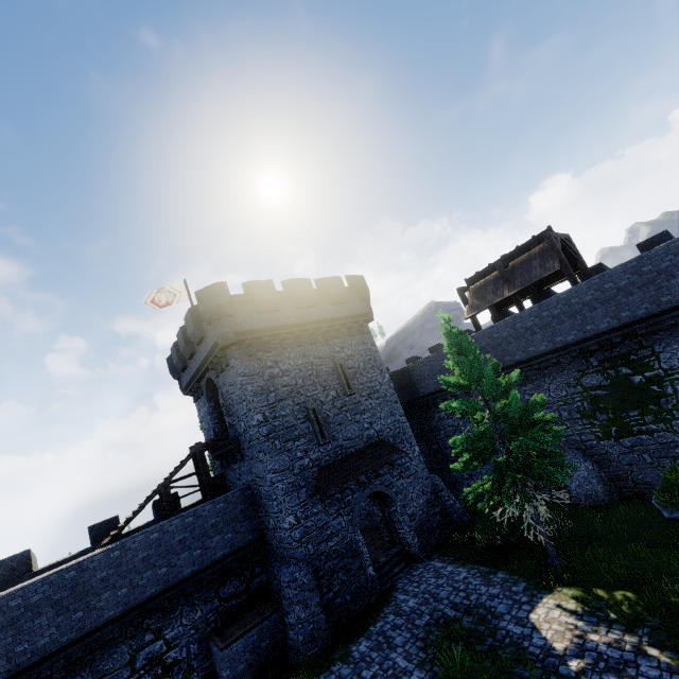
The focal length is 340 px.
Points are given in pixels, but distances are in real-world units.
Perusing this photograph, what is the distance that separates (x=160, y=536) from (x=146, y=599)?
7.66 feet

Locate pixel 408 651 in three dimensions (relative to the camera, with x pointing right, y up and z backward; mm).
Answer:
(2419, -10878, -11820)

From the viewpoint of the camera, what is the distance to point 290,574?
14906mm

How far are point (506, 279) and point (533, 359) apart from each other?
16.3 feet

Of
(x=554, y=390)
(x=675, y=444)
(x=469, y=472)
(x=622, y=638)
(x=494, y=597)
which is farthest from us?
(x=469, y=472)

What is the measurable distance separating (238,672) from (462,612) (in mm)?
9247

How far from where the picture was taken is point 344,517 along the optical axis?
17.2 metres

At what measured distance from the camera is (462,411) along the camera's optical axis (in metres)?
13.7

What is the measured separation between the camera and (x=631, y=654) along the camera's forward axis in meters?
8.68

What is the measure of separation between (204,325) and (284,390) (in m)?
5.79

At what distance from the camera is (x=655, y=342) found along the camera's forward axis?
15.4 m

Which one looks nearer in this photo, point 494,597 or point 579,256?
point 494,597

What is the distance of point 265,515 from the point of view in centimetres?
1728

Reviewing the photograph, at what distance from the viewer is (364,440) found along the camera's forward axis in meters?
19.7

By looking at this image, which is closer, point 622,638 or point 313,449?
point 622,638

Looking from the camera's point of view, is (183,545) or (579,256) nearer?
(183,545)

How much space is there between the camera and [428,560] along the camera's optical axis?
17797 millimetres

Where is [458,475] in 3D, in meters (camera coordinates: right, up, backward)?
(8.73, -9.97, -24.83)

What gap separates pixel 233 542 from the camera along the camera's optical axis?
16.9 m

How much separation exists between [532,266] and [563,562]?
14409mm

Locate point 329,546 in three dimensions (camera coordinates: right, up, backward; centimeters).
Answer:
(-48, -994, -1627)

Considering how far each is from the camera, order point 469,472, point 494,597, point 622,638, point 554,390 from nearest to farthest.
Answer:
point 622,638, point 494,597, point 554,390, point 469,472

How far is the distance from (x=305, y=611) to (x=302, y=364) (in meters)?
11.2
